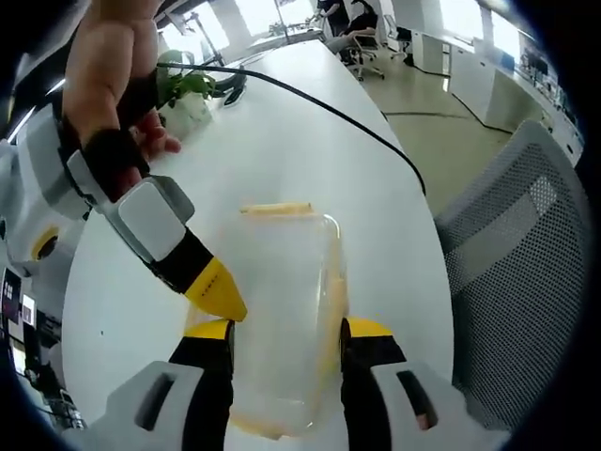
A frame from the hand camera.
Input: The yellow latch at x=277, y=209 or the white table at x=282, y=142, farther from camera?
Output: The white table is further away.
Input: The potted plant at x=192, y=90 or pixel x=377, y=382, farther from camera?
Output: The potted plant at x=192, y=90 is further away.
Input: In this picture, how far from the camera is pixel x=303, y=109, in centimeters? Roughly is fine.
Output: That's 39 cm.
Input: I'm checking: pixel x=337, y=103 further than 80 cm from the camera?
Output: No.
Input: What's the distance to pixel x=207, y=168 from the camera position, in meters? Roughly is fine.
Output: I'd say 0.37 m.
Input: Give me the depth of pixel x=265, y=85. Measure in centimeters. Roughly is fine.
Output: Looks like 55 cm.
